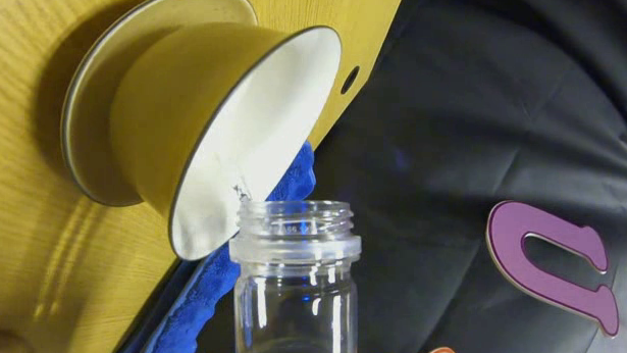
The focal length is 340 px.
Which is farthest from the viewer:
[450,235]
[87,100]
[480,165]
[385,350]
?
[480,165]

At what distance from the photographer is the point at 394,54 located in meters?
0.738

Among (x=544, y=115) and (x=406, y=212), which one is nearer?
(x=406, y=212)

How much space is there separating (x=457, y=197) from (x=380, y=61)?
41.1cm

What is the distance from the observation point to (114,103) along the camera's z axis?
100 millimetres

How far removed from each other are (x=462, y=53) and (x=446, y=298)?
0.648 metres

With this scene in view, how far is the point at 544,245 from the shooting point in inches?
18.53

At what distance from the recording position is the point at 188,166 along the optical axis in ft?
0.252

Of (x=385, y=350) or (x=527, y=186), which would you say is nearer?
(x=385, y=350)

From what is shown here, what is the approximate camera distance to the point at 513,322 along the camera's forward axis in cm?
42.8

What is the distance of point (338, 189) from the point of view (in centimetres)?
56.6

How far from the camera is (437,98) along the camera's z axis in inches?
26.93

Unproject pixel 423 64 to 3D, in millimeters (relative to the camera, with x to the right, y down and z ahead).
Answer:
(266, -315, 722)

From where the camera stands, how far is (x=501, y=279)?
1.544 feet

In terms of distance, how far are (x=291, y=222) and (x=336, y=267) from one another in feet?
0.071

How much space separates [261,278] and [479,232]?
53.0 cm

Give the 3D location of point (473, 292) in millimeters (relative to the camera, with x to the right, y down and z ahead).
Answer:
(270, 209, 462)
